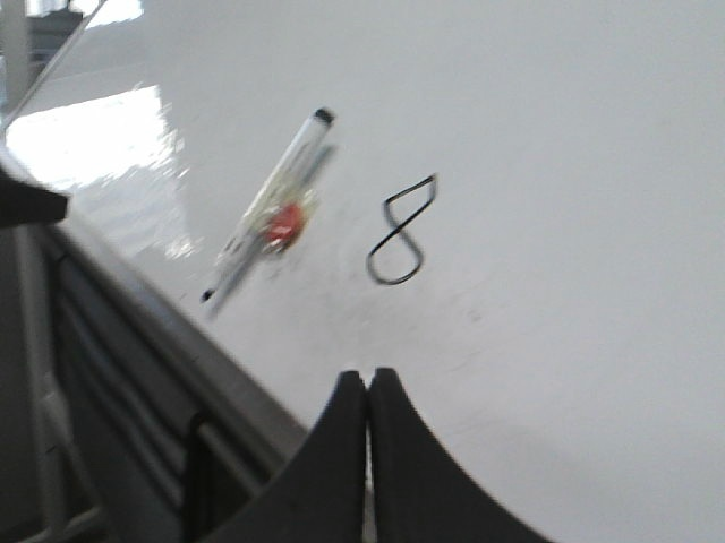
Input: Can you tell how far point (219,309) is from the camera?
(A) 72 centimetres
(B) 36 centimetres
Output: B
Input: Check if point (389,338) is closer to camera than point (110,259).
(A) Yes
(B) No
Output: A
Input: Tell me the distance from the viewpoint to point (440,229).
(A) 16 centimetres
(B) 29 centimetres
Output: B
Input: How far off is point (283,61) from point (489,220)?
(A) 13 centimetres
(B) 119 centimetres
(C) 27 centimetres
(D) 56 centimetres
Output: C
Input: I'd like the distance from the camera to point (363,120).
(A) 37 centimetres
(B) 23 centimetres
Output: A
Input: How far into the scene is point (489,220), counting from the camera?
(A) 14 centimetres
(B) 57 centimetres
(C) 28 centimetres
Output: C
